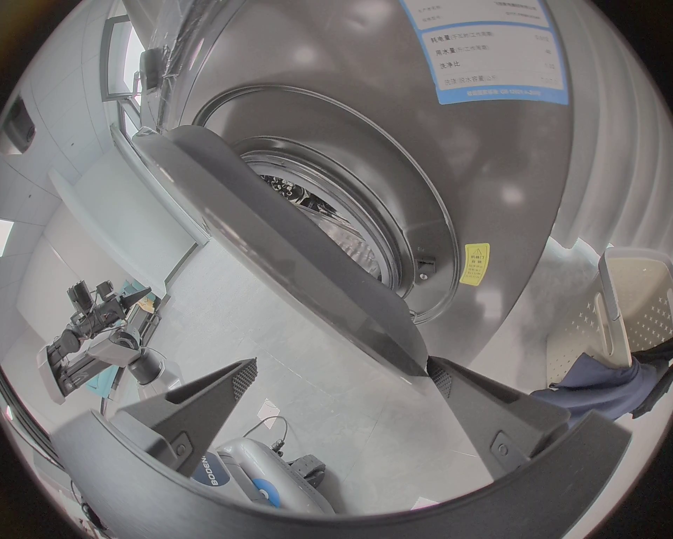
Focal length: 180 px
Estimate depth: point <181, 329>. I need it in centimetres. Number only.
135.0
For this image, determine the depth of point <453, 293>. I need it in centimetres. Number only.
17.5
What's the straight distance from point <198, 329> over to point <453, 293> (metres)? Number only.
1.656
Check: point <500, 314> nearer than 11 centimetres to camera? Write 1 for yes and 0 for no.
0
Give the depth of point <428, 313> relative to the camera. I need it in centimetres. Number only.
23.8
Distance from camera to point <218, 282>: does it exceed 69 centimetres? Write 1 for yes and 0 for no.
1
